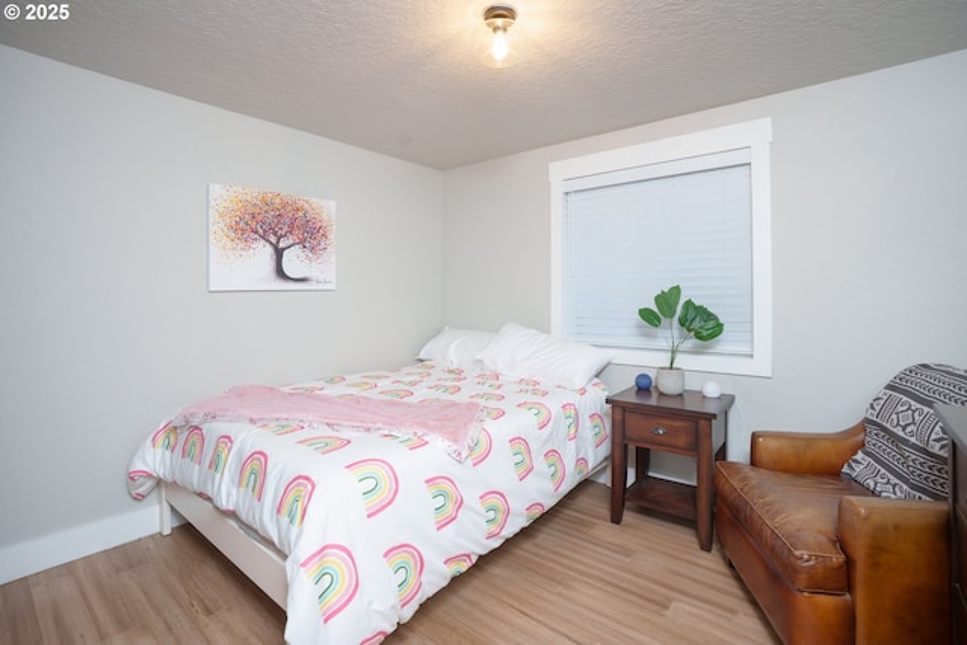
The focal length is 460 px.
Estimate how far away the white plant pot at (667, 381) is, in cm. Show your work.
Opposite edges: (654, 381), (685, 381)
Actual size ≈ 17.4 cm
Apparent size = 685 - 654 = 31 px
Depth = focal length × actual size / apparent size = 460 × 17.4 / 31 = 258.2 cm
